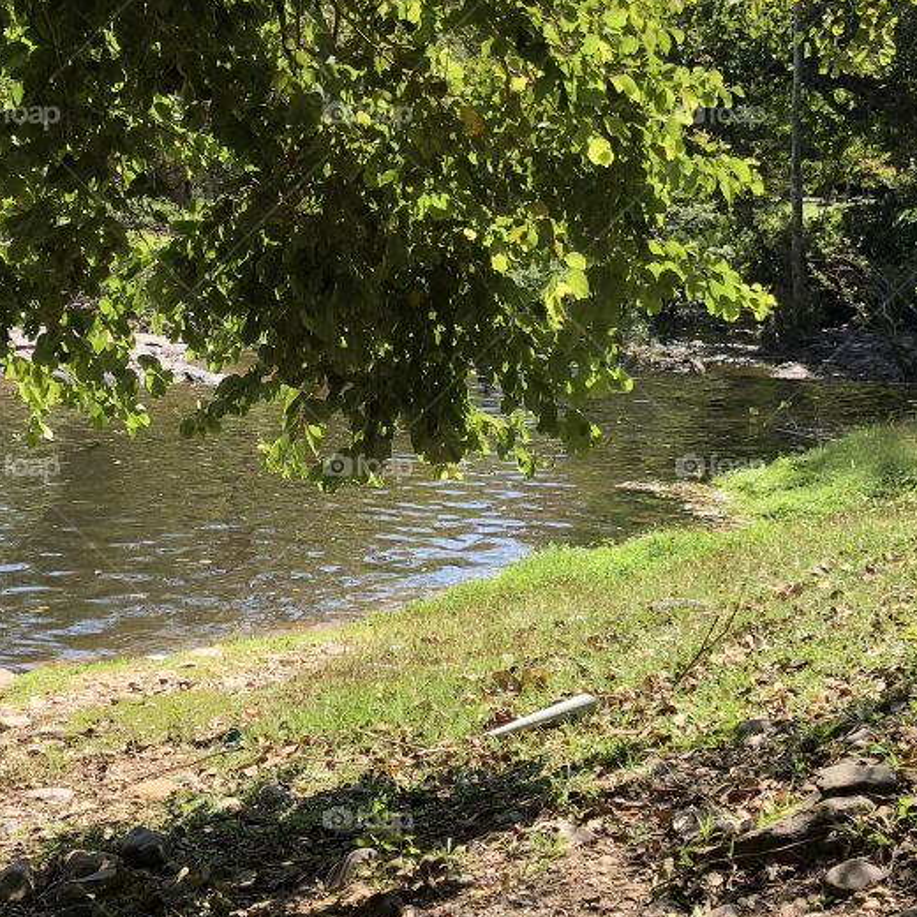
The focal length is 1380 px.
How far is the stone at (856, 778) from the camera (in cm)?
488.7
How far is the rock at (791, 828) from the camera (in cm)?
469.9
